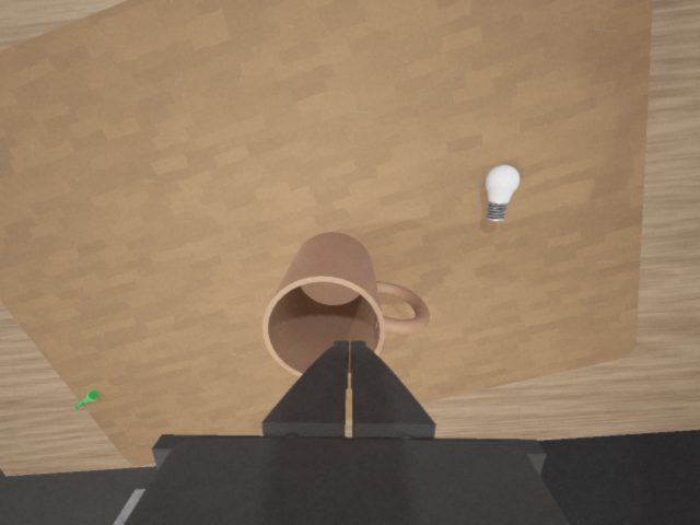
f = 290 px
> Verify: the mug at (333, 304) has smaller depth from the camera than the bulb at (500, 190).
No.
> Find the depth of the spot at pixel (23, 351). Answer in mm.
Approx. 284 mm.
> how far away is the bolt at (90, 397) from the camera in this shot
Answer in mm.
Approx. 293 mm.
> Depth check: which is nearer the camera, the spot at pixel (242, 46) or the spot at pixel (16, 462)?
The spot at pixel (242, 46).
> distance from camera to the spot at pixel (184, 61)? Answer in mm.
Approx. 202 mm.
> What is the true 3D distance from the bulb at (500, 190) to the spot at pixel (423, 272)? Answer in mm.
Approx. 87 mm.
